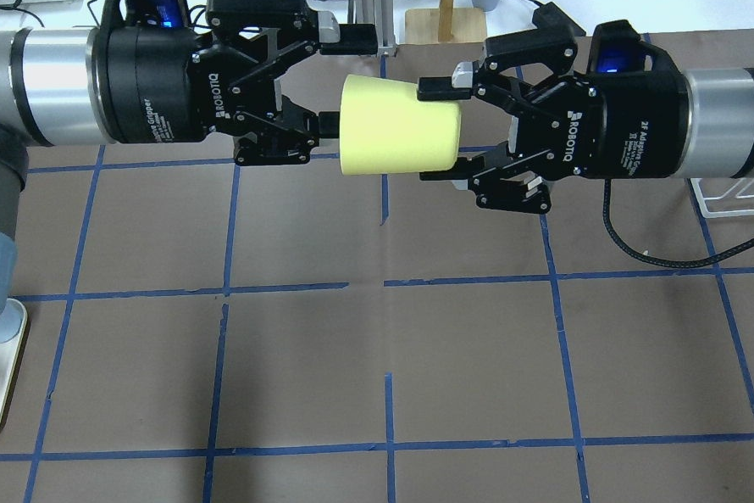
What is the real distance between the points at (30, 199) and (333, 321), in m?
0.564
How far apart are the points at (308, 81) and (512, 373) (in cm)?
62.3
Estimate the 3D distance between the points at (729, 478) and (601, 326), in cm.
24.3
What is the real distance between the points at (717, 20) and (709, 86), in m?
0.984
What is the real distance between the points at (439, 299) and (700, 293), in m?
0.373
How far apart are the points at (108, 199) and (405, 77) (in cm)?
54.7
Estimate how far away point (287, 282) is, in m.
0.897
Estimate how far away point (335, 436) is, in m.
0.795
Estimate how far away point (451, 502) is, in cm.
75.2
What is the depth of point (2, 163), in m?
0.366
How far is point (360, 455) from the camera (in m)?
0.782
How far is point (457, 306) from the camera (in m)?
0.864
